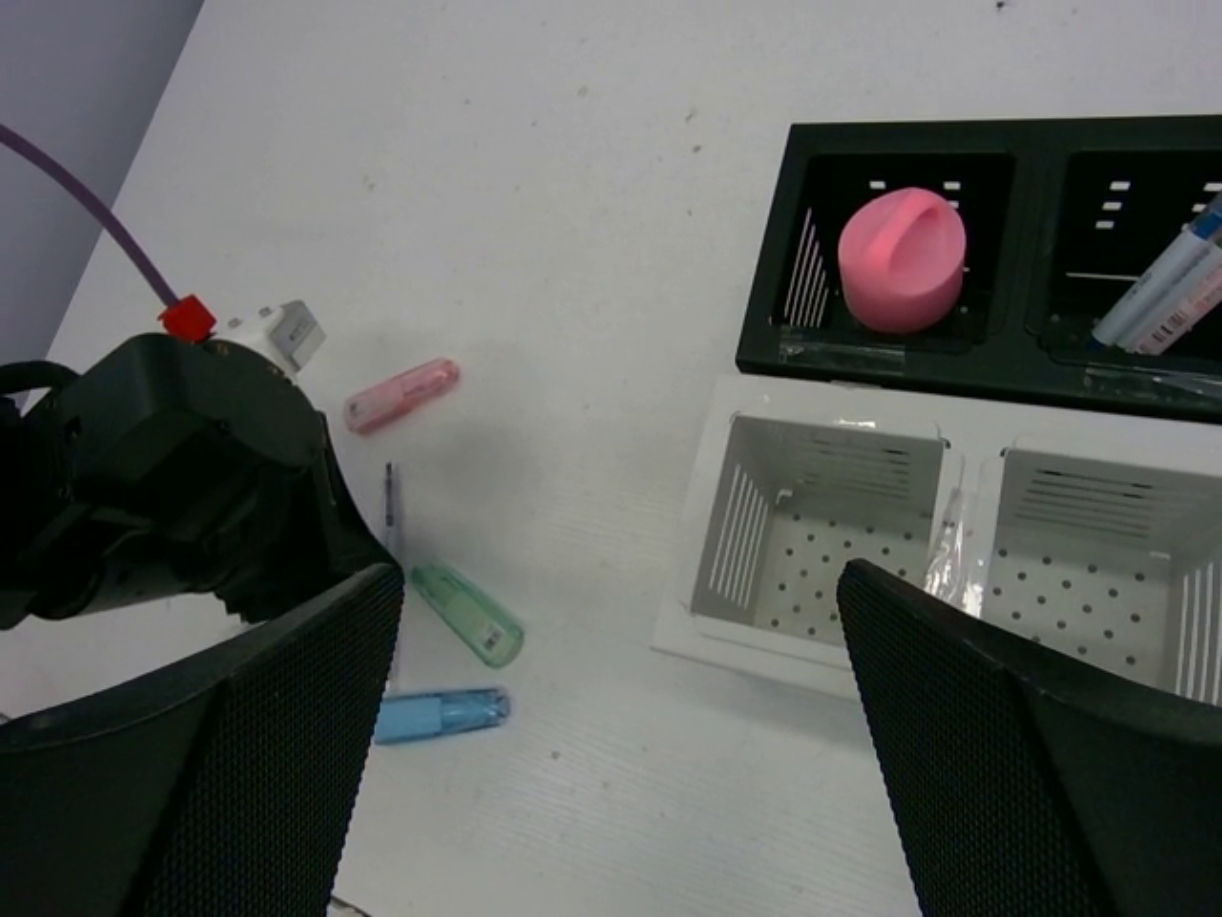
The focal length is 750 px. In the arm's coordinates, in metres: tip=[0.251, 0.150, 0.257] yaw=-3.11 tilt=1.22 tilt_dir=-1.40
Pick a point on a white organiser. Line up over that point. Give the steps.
White organiser: pixel (1089, 514)
Where the gripper would land: (752, 623)
Error right in the picture ≈ 0.117 m
Error up in the picture ≈ 0.041 m
Picture right, in the arm's axes = (cos(yaw), sin(yaw)) = (cos(-3.11), sin(-3.11)) = (-1.000, -0.032)
Picture up, in the arm's axes = (-sin(yaw), cos(yaw)) = (0.032, -1.000)
Move = error right × picture right + error up × picture up = 0.117 × (-1.000, -0.032) + 0.041 × (0.032, -1.000) = (-0.116, -0.045) m
Target = tip + move = (0.251, 0.150) + (-0.116, -0.045) = (0.135, 0.105) m
Length of the move = √((-0.116)² + (-0.045)²) = 0.124 m
Lined up before moving (within 0.02 m)? 0.124 ≥ 0.02, so no
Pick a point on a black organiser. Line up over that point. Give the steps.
Black organiser: pixel (1072, 205)
Where the gripper would land: (752, 623)
Error right in the picture ≈ 0.126 m
Error up in the picture ≈ 0.154 m
Picture right, in the arm's axes = (cos(yaw), sin(yaw)) = (cos(-3.11), sin(-3.11)) = (-1.000, -0.032)
Picture up, in the arm's axes = (-sin(yaw), cos(yaw)) = (0.032, -1.000)
Move = error right × picture right + error up × picture up = 0.126 × (-1.000, -0.032) + 0.154 × (0.032, -1.000) = (-0.121, -0.158) m
Target = tip + move = (0.251, 0.150) + (-0.121, -0.158) = (0.130, -0.008) m
Length of the move = √((-0.121)² + (-0.158)²) = 0.199 m
Lined up before moving (within 0.02 m)? 0.199 ≥ 0.02, so no
